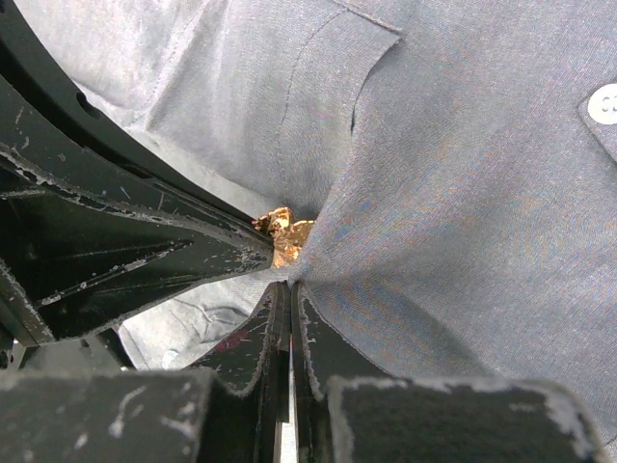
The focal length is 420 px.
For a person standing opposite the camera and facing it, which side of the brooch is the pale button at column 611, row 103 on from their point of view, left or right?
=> Left.
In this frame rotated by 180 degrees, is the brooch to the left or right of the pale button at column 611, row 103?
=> Right.
